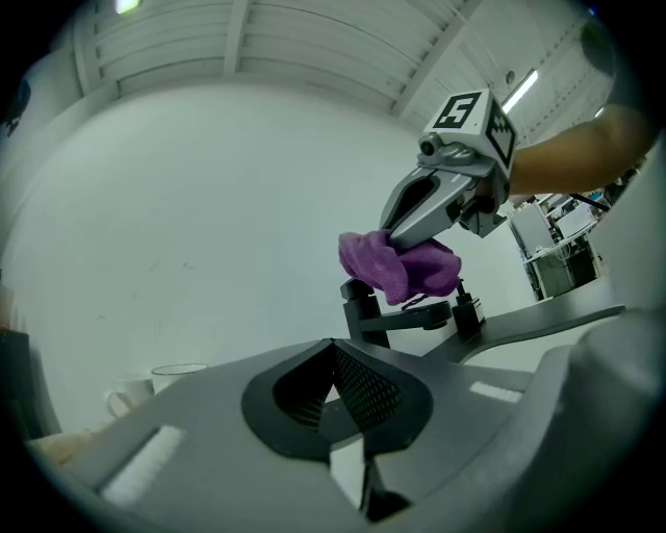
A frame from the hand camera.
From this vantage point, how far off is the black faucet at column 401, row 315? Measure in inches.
roughly 5.9in
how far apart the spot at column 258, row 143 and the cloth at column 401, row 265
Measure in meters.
roughly 0.536m
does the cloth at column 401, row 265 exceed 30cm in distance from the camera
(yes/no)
no
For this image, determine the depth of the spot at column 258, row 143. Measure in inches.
roughly 15.2in
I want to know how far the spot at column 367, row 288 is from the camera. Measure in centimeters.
roughly 22.0cm
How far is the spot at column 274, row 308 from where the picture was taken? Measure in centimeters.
roughly 23.9cm
